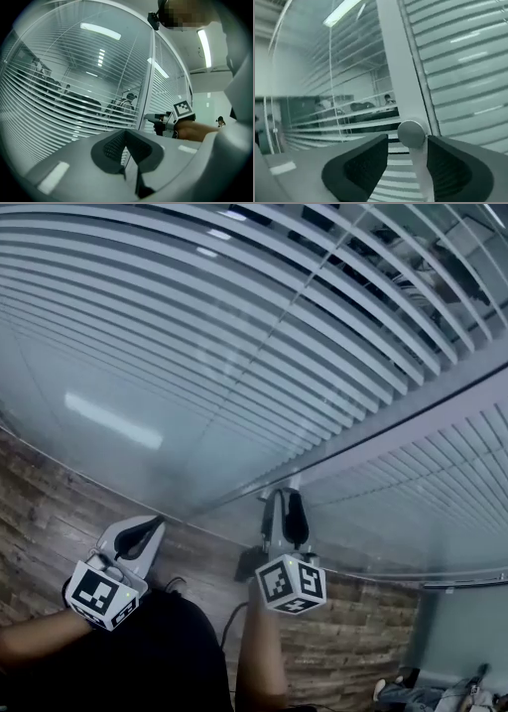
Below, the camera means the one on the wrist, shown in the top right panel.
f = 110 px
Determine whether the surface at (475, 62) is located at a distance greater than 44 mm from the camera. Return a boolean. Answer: true
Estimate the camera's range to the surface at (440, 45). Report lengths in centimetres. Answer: Close to 12.7 cm.
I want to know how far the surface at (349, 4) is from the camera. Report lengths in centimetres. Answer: It's about 23.1 cm away.
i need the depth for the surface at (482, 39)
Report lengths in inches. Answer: It's 3.7 in away.
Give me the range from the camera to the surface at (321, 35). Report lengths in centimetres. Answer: It's 30.4 cm away.
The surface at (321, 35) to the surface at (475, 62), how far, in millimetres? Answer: The distance is about 400 mm.
